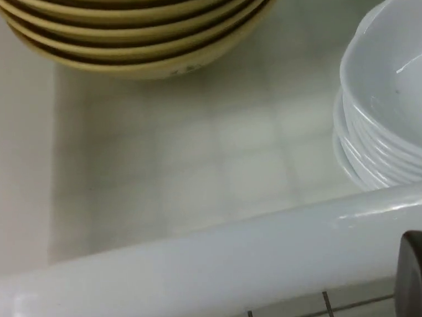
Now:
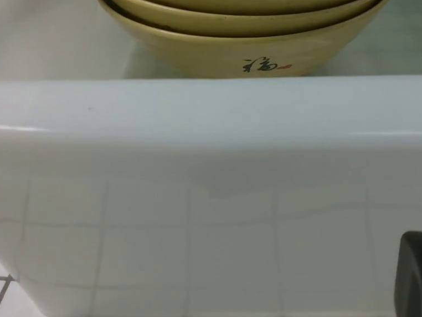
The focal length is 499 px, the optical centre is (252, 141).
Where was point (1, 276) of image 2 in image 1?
hidden
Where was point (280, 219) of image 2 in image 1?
hidden
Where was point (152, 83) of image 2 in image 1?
[99, 257]
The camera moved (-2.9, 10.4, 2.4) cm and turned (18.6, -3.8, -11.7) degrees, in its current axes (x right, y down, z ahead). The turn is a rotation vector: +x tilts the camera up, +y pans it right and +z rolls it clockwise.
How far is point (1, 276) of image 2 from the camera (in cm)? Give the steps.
Match in image 1: hidden, so can't triangulate
Depth ≈ 26.1 cm
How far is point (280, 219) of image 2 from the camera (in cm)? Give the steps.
Match in image 1: hidden, so can't triangulate
Depth ≈ 17.0 cm
